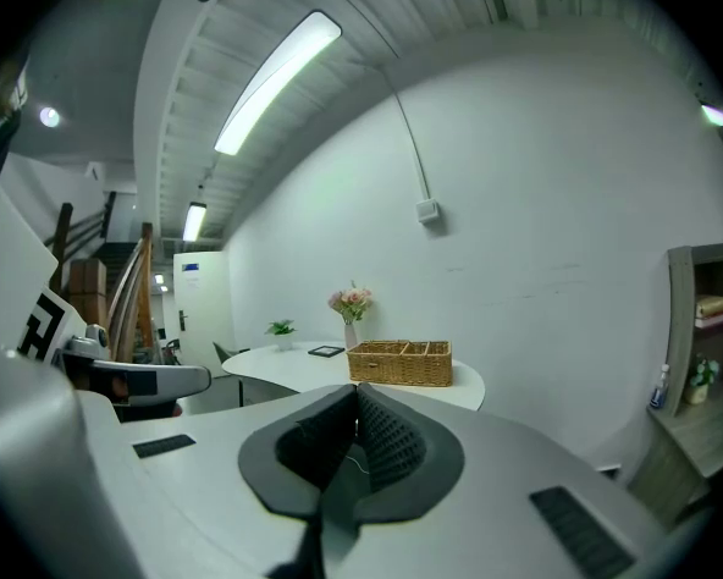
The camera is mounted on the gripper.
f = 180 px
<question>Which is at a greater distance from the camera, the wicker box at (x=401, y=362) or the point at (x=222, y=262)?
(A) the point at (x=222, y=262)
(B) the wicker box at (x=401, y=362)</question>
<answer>A</answer>
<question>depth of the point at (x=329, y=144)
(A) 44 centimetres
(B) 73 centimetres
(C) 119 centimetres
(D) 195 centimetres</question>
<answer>C</answer>
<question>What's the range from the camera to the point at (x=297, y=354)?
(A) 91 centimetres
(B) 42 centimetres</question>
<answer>A</answer>
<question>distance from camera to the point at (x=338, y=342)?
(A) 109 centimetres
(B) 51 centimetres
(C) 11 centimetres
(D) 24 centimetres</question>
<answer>A</answer>
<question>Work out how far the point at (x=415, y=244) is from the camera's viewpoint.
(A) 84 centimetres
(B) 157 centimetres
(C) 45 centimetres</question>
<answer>A</answer>
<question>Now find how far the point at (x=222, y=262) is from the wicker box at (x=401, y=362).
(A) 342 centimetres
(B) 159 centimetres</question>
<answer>A</answer>
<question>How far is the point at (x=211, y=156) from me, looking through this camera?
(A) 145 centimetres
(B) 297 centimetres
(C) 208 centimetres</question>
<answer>A</answer>
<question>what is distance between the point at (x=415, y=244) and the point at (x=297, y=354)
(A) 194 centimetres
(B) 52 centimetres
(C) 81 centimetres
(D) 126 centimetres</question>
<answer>C</answer>
